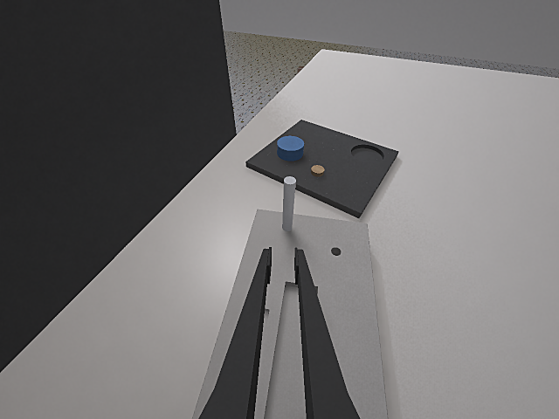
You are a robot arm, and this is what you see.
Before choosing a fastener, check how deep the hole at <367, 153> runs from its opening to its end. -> 0.6cm.
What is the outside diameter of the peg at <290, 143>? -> 3.8cm.
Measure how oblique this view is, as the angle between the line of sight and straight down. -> 43°.
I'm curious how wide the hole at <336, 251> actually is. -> 0.9cm.
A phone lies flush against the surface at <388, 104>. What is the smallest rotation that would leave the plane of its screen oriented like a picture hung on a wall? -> 90°.
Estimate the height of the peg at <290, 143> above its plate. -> 1.7cm.
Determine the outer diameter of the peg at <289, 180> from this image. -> 1.0cm.
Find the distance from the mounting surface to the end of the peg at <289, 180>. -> 6.1cm.
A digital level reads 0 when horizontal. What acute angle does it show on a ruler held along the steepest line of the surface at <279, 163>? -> 1°.
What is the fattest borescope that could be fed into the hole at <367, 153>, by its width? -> 4.7cm.
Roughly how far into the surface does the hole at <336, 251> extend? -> 1.2cm.
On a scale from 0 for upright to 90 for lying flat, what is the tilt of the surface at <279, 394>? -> 90°.
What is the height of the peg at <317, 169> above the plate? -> 0.6cm.
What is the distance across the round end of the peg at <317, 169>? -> 1.7cm.
